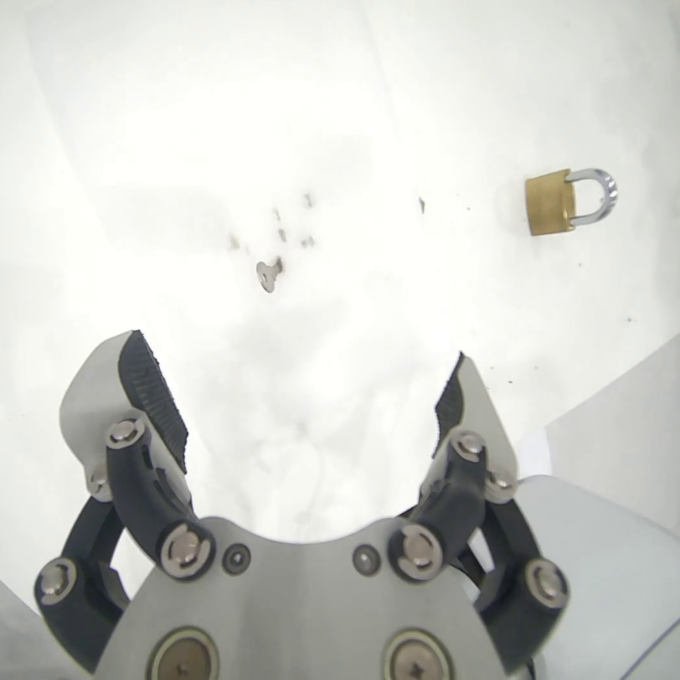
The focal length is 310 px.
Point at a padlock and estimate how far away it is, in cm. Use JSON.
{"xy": [551, 199], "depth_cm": 21.9}
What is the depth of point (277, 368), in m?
0.222
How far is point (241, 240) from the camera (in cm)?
19.9
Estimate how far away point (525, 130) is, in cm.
22.7
